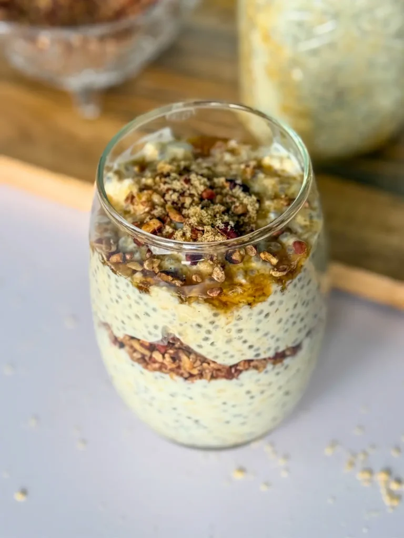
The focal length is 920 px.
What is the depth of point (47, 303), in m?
0.405
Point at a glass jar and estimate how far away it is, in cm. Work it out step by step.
Position in the image: (214, 292)
Opposite edges: (200, 102), (216, 446)
Size in the image = √((216 − 200)² + (446 − 102)²) = 344 px
Real size ≈ 11.5 cm
Distance = focal length × real size / size in the image = 920 × 11.5 / 344 = 30.8 cm
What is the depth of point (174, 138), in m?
0.346
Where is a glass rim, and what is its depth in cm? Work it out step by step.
Position in the image: (213, 244)
Opposite edges: (95, 181), (312, 183)
Size in the image = √((312 − 95)² + (183 − 181)²) = 217 px
Real size ≈ 6.9 cm
Distance = focal length × real size / size in the image = 920 × 6.9 / 217 = 29.3 cm
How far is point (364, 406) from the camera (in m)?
0.362
